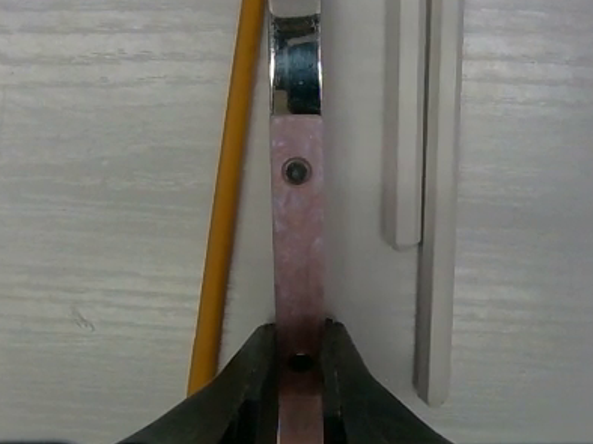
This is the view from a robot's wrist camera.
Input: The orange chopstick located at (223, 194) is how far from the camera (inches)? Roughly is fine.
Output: Maybe 5 inches.
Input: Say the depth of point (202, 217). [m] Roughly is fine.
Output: Somewhere near 0.14 metres.
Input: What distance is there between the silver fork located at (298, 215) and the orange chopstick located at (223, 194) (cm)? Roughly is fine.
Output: Best guess: 2 centimetres.
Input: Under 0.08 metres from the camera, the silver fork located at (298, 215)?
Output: No.
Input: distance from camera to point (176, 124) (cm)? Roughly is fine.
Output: 14 centimetres or so.
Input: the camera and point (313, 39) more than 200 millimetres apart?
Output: No.
